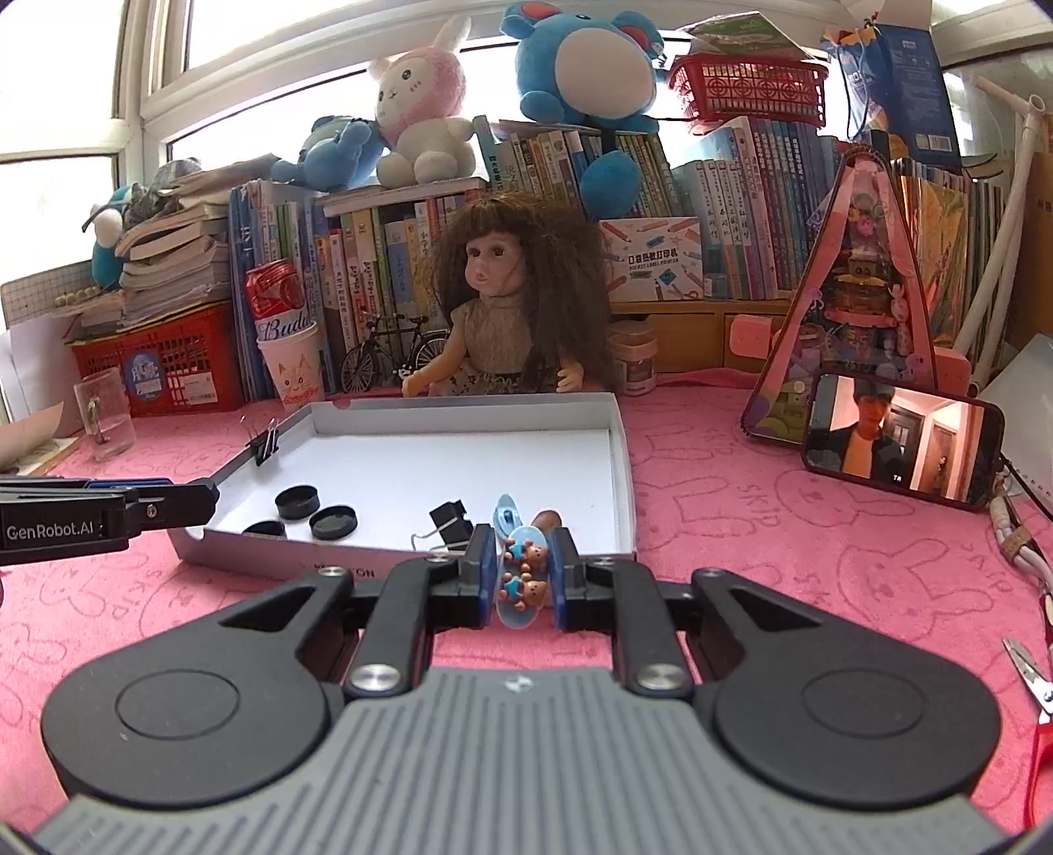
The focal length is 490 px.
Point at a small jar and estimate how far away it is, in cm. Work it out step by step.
Location: (630, 339)
Edge pixels: (633, 321), (633, 394)
Span in pixels = 394 − 321 = 73 px
True span ≈ 8.0 cm
Distance from the camera = focal length × true span ÷ span in pixels = 490 × 8.0 ÷ 73 = 53.7 cm
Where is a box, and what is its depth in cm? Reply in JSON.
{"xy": [656, 253], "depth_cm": 52.5}
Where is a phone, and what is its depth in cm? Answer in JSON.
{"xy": [897, 437], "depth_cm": 28.8}
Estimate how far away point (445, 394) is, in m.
0.505
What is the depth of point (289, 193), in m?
0.568
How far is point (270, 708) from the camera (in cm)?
4.6
